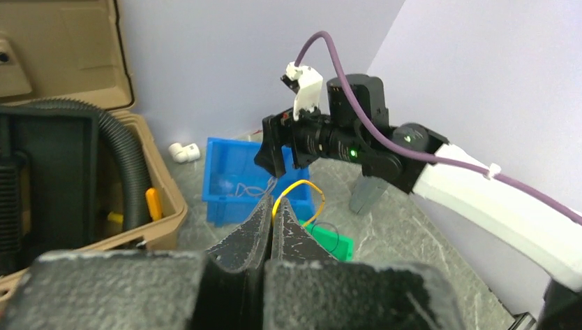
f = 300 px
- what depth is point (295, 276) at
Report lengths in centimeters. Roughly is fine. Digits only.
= 3
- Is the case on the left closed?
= No, its lid is open.
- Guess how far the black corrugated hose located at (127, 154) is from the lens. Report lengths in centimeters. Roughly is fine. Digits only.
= 50
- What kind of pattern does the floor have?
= The floor has a mottled, marbled grey pattern.
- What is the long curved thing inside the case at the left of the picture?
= A black corrugated hose
